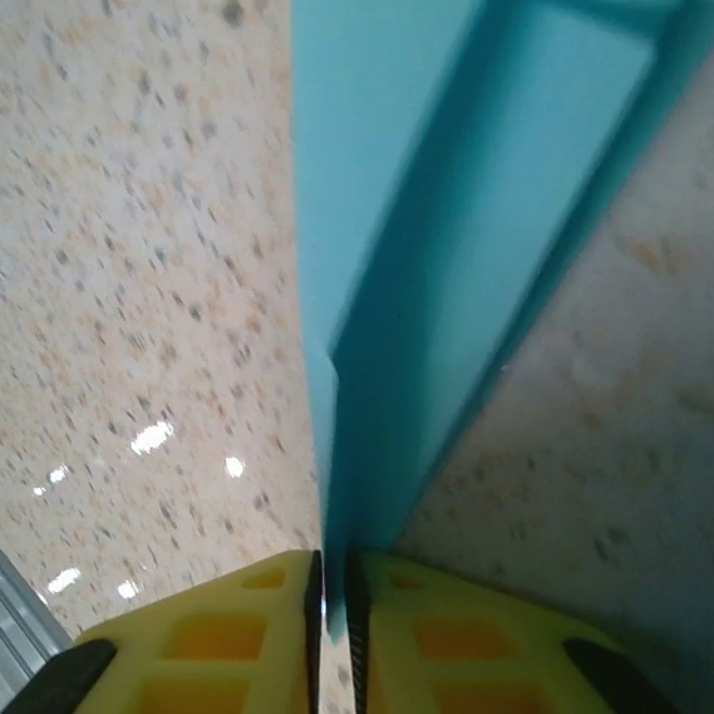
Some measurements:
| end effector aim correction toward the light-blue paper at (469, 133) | Right 1.4 cm, up 6.7 cm. |
